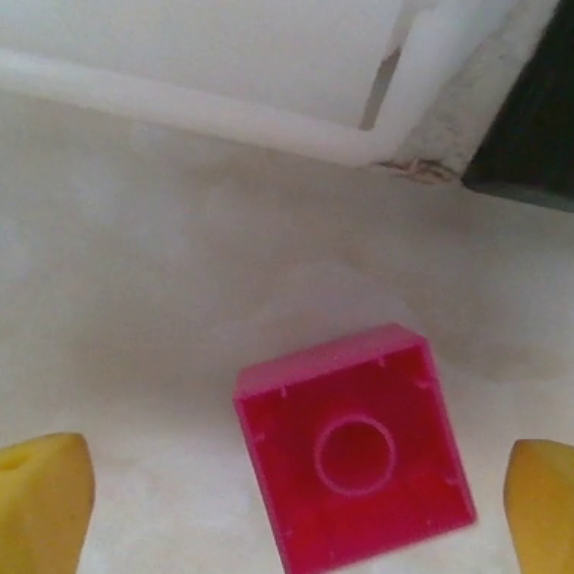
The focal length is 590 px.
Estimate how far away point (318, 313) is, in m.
0.115
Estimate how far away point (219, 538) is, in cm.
11.4
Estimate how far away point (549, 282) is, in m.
0.118
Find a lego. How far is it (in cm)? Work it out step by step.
Pixel: (345, 427)
Edges: (258, 478), (447, 421)
Span in the image = √((447 − 258)² + (478 − 421)²) = 197 px
Real span ≈ 3.1 cm
Depth = focal length × real span / span in the image = 590 × 3.1 / 197 = 9.3 cm
